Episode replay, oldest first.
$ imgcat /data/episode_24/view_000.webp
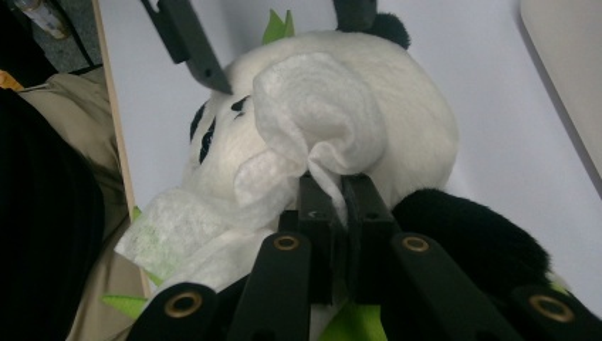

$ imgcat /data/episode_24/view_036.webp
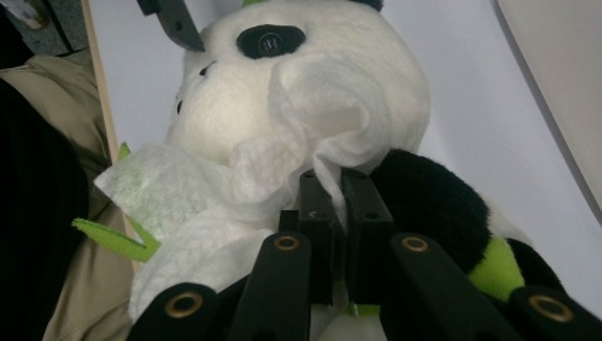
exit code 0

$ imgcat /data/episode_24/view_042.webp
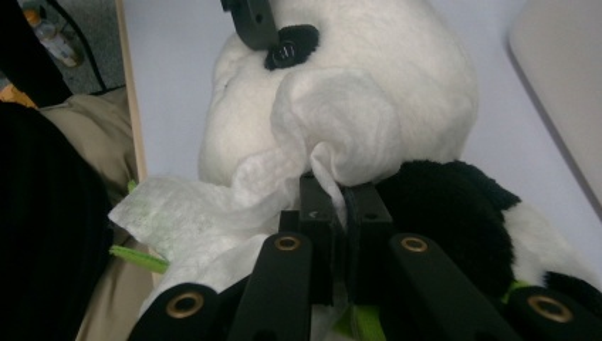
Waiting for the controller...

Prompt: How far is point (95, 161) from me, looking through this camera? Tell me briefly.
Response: Close to 339 millimeters.

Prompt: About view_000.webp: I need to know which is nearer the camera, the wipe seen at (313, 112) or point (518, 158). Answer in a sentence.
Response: It's the wipe seen at (313, 112).

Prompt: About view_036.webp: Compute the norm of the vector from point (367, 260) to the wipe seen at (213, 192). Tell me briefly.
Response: Roughly 68 millimeters in a straight line.

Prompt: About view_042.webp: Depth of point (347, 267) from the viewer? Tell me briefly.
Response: 87 millimeters.

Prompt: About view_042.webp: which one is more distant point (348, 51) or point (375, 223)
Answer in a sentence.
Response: I think point (348, 51).

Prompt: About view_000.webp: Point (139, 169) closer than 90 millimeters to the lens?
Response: No.

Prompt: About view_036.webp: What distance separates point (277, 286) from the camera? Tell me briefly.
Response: Looks like 59 millimeters.

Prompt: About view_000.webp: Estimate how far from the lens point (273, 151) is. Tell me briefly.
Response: Somewhere near 104 millimeters.

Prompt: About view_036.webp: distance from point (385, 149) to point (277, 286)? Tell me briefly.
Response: 69 millimeters

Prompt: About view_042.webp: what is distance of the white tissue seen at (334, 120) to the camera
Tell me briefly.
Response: 94 millimeters from the camera.

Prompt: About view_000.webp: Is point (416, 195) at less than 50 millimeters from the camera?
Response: No.

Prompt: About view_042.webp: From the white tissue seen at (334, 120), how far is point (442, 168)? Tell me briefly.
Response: Close to 45 millimeters.

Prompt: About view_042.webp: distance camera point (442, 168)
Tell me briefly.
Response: Maybe 108 millimeters.

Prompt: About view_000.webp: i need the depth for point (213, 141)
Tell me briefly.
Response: Somewhere near 128 millimeters.

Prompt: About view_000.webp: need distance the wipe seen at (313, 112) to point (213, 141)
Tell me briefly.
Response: Roughly 53 millimeters in a straight line.

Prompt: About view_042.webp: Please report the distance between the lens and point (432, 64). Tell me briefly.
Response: 124 millimeters.

